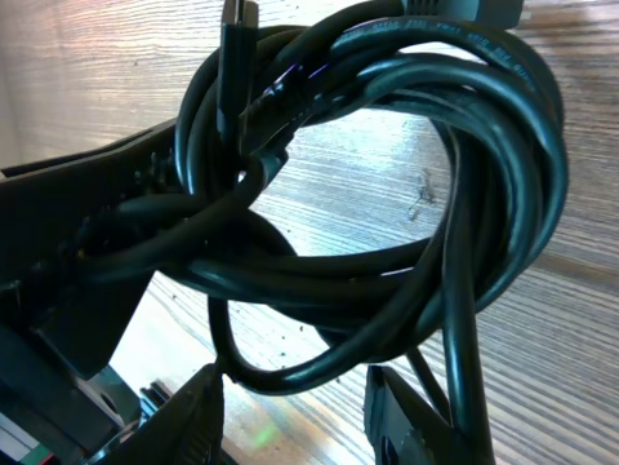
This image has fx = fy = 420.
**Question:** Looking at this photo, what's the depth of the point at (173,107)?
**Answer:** Around 0.318 m.

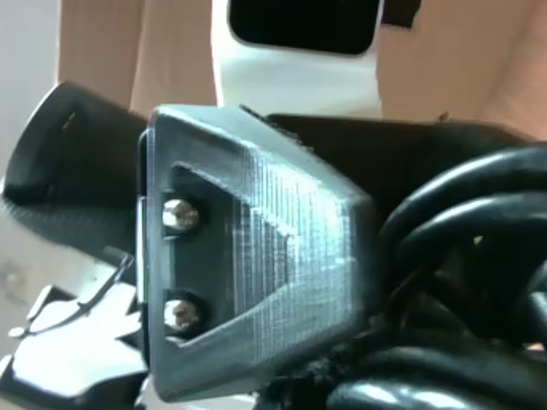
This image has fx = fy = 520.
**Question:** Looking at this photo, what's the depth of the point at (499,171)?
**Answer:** Around 0.081 m.

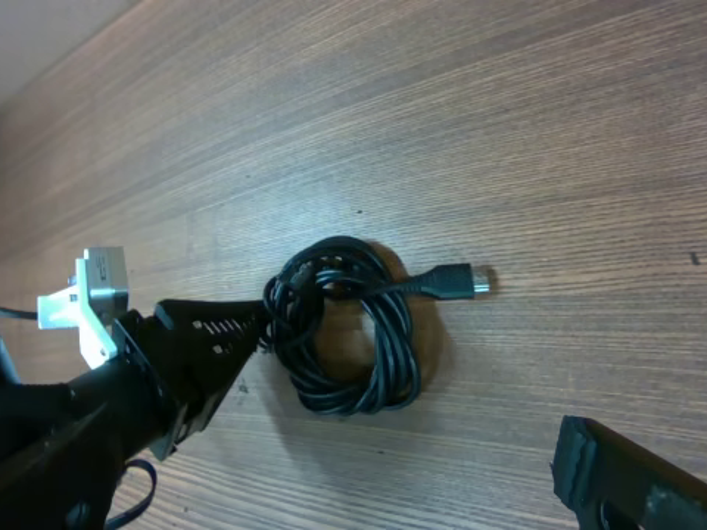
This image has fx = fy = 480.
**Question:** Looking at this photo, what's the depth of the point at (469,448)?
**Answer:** Around 0.280 m.

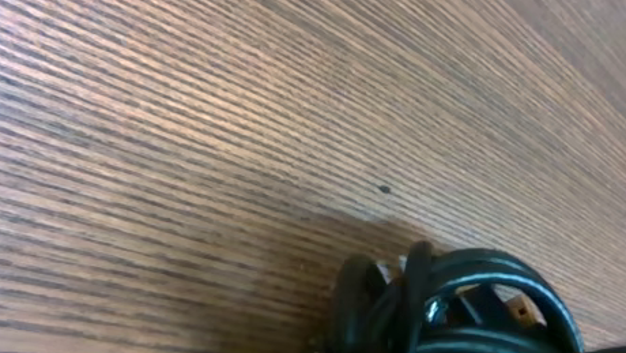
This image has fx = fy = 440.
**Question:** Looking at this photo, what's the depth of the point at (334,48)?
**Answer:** Around 0.124 m.

